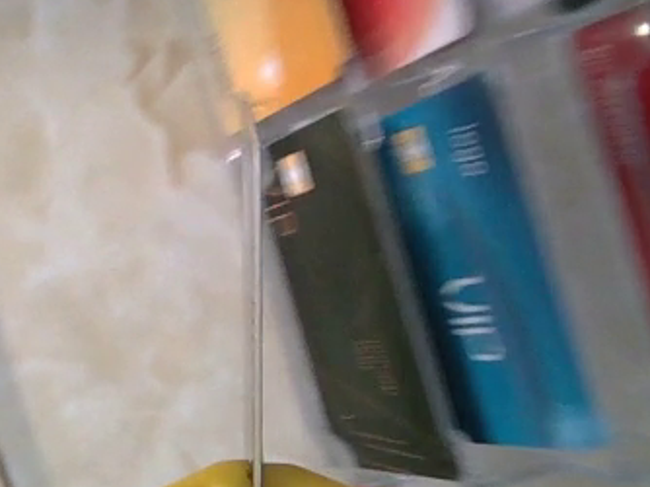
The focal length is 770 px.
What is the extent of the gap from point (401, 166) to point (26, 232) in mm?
112

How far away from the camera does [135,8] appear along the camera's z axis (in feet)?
0.751

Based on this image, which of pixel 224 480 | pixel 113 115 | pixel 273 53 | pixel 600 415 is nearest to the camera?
pixel 224 480

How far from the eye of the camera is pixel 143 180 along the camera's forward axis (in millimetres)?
227

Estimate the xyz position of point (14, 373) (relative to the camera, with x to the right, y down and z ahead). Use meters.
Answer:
(-0.091, 0.038, 0.219)

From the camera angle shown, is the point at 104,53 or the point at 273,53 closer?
the point at 273,53

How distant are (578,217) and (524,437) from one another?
53mm

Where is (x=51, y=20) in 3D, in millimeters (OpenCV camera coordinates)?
(-83, -68, 224)

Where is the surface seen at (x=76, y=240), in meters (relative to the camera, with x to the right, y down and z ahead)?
(-0.074, -0.001, 0.223)

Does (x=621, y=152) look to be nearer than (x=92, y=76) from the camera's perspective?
Yes

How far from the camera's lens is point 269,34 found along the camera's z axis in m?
0.205

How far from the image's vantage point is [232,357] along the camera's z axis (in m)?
0.231

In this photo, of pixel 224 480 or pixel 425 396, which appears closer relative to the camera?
pixel 224 480

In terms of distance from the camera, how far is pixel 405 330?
0.622 ft

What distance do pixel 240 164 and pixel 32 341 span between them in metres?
0.082

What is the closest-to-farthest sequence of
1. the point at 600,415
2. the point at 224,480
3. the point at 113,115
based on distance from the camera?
the point at 224,480 → the point at 600,415 → the point at 113,115

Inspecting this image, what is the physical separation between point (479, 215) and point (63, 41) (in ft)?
0.441

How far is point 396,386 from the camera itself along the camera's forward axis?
0.644ft

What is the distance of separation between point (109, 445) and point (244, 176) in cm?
8.9

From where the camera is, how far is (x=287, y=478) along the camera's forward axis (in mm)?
86

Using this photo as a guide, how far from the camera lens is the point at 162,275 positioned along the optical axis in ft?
0.747

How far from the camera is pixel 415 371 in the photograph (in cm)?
19.0

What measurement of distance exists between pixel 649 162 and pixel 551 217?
0.076ft
